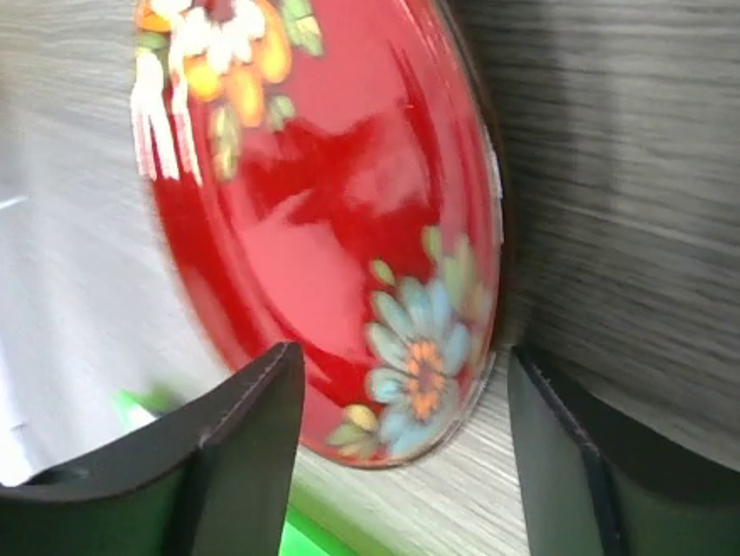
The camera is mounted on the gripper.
Which of point (358, 457) or point (17, 34) is the shorter distance from the camera?
point (358, 457)
How far would I have to move to get from point (17, 34) to point (584, 322) in a straight line, in centimetres? No need to be exact.
~36 cm
How far from point (563, 381) is point (358, 457), in centimetres? No need to be exact.
~8 cm
which one closer to camera, point (563, 381) or point (176, 553)?
point (176, 553)
How far away from the viewer does point (198, 314) sit, in centimetres? No need to be exact.
~23 cm
